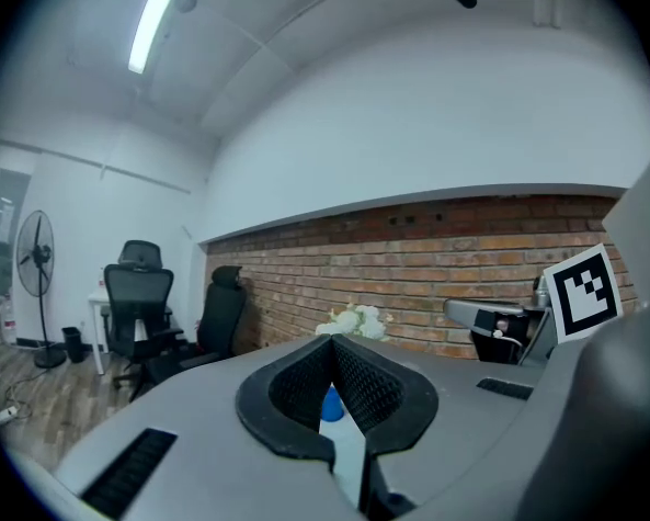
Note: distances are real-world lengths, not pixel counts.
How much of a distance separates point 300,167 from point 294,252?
20.02 inches

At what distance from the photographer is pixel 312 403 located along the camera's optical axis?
8.6 cm

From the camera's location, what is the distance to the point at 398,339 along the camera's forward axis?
626 mm

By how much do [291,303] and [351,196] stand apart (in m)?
0.697

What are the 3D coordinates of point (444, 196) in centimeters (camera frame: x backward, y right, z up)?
(-51.3, 44.4, 23.3)

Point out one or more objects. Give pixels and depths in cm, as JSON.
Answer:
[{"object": "blue cup", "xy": [332, 406], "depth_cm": 35.0}]

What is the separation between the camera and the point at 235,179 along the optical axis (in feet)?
4.560

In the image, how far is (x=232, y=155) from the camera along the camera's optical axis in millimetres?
1570

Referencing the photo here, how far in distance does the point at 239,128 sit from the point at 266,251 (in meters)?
1.829

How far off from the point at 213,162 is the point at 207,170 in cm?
16.7

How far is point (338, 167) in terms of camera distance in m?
0.711

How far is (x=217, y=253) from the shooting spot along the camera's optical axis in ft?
5.772

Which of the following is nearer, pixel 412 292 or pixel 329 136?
pixel 412 292

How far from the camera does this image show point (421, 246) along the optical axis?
61.4 centimetres

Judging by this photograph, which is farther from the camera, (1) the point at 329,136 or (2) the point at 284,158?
(2) the point at 284,158

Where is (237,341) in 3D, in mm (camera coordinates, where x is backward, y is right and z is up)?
(-1334, -791, -739)

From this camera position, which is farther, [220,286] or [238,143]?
[238,143]

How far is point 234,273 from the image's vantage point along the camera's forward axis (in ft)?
3.621
